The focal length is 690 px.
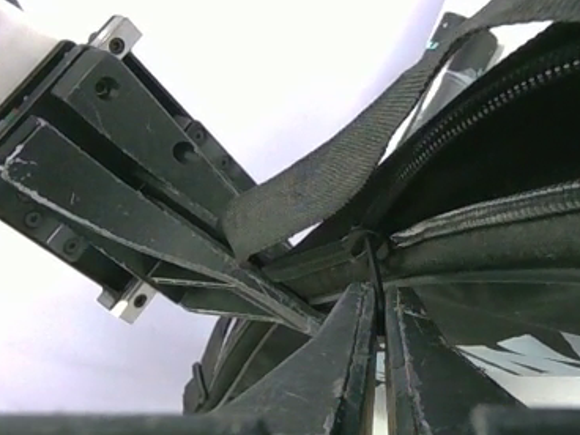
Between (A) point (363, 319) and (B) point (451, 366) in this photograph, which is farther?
(A) point (363, 319)

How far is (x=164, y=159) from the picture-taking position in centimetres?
23.8

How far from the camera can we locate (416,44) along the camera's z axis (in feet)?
2.814

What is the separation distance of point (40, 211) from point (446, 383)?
189mm

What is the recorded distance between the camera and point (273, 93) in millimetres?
810

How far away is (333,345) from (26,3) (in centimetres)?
69.8

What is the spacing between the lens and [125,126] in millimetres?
234

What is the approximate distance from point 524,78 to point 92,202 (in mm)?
155

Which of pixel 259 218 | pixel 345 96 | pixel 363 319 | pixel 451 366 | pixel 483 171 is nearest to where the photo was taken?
pixel 451 366

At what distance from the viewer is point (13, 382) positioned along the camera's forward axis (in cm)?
76.2

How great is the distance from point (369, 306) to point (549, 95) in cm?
5.1

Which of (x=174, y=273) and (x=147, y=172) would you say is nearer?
(x=147, y=172)

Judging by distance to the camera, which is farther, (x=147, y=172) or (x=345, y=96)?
(x=345, y=96)

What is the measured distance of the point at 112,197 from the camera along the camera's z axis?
23.3 cm

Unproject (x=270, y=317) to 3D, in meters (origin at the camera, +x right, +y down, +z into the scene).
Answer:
(-0.006, 0.037, 0.259)

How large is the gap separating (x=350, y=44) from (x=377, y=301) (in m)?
0.736

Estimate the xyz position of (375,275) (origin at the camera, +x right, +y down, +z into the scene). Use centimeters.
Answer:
(2.1, 1.4, 16.1)

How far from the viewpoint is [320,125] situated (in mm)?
839

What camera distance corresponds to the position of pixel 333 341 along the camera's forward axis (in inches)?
4.17

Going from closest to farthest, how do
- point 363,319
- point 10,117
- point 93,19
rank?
point 363,319 → point 10,117 → point 93,19

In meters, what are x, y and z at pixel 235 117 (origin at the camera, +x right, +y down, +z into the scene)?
(-0.059, -0.115, 0.802)

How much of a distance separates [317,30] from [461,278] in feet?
2.306

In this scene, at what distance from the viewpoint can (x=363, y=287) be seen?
0.139 m
